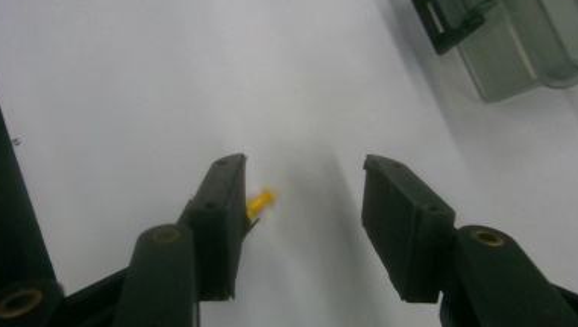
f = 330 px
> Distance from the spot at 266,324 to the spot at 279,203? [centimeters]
I get 4.7 centimeters.
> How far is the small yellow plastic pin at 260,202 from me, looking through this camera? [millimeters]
128 millimeters from the camera.
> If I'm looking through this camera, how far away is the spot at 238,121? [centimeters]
Somewhere near 13.0 centimeters.
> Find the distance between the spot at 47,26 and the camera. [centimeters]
The spot at 47,26 sits about 13.1 centimeters away.
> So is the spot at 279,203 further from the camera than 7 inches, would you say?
no
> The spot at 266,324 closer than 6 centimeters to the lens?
no
